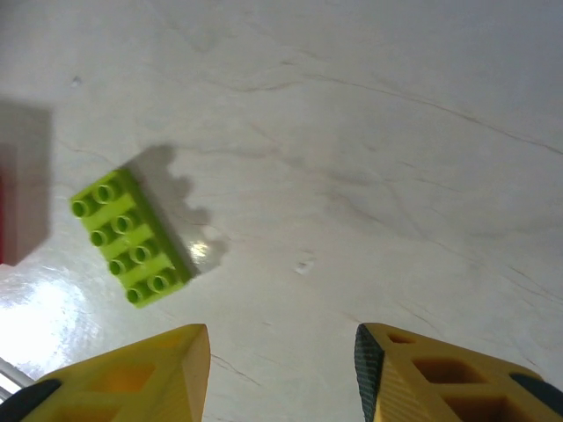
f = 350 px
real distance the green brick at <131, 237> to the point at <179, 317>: 0.050 meters
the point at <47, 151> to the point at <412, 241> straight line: 0.180 meters
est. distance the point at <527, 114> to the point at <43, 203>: 0.225 meters
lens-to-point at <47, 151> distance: 0.172 meters
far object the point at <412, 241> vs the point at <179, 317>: the point at <179, 317>
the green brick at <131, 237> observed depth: 0.162 meters
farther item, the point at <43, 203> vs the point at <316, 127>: the point at <43, 203>
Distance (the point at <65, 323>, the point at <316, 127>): 0.176 meters
